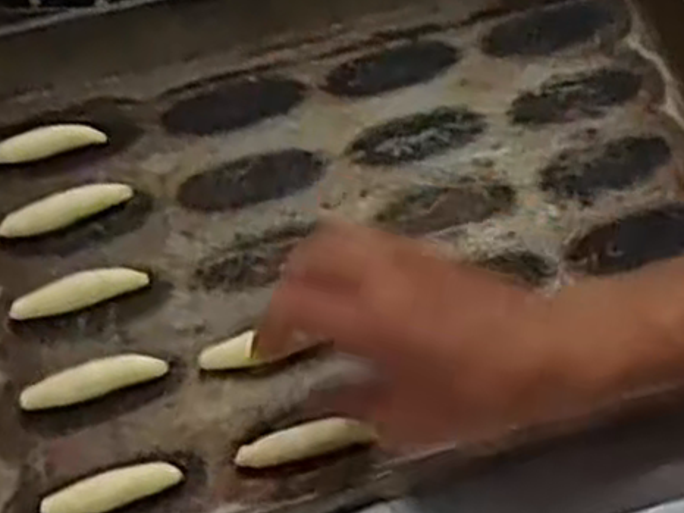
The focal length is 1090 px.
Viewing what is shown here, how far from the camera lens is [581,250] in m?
0.667

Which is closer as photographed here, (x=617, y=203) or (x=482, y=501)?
(x=482, y=501)

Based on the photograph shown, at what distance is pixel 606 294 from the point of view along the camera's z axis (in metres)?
0.478

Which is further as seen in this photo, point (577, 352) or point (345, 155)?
point (345, 155)

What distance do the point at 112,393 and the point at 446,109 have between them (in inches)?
11.06

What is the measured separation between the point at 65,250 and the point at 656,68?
1.319ft

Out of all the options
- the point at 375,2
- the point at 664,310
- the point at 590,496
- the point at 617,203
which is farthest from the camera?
the point at 375,2

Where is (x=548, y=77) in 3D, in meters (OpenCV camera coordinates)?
(0.140, -0.122, 0.729)

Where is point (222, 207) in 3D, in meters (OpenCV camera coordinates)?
(-0.075, -0.030, 0.693)

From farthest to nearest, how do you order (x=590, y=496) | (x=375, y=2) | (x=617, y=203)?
(x=375, y=2) → (x=617, y=203) → (x=590, y=496)

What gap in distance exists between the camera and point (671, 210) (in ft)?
2.202

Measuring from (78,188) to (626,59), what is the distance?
371 millimetres

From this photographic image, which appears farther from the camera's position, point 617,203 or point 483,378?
point 617,203

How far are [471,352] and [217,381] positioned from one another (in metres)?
0.208

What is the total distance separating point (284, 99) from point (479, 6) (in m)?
0.153

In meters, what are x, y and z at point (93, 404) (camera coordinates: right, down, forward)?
(-0.141, 0.084, 0.633)

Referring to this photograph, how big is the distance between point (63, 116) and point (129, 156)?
0.160 ft

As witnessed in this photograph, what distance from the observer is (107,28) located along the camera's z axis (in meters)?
0.743

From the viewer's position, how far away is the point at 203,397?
2.067ft

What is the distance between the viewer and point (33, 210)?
2.253ft

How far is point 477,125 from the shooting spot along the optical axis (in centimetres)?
71.3

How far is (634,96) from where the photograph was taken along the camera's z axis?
715 mm

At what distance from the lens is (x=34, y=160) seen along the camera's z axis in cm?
71.8
